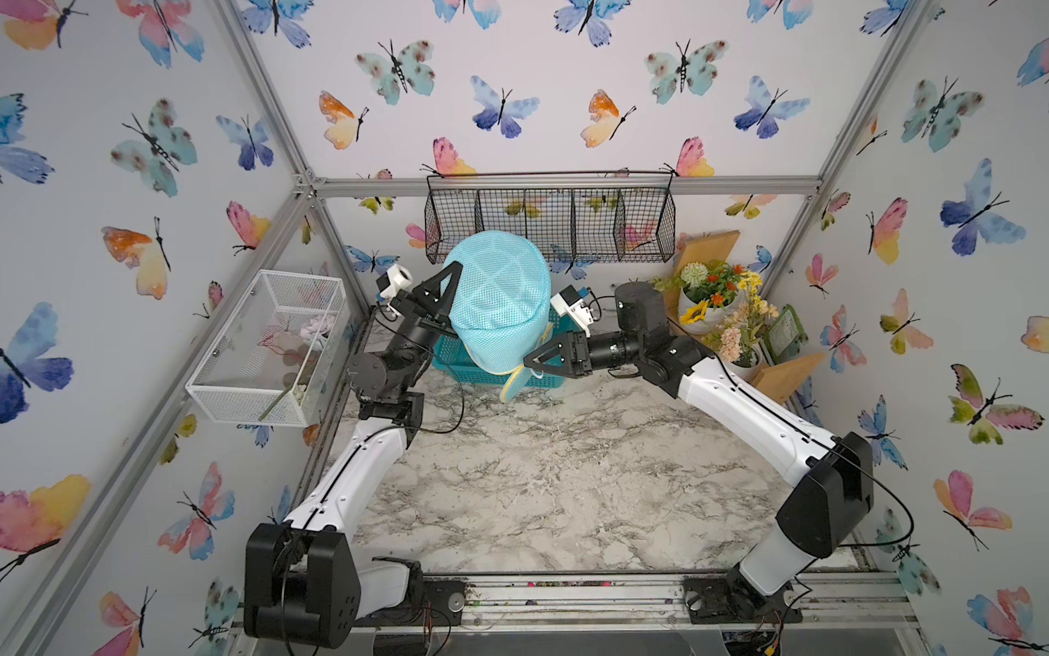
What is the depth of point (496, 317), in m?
0.584
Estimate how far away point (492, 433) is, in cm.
97.8
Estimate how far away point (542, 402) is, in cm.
103.0
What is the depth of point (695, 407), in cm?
56.5
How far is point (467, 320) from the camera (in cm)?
58.4
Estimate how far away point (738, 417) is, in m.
0.507
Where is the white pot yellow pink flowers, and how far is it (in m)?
(736, 336), 0.870 m
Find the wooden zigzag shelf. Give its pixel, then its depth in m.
(715, 249), 0.999 m
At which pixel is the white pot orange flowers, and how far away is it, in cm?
(707, 291), 99.2 cm
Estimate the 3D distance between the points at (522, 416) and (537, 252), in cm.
50.8
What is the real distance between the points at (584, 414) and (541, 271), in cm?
50.4
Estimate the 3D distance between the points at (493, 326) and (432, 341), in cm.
9.6
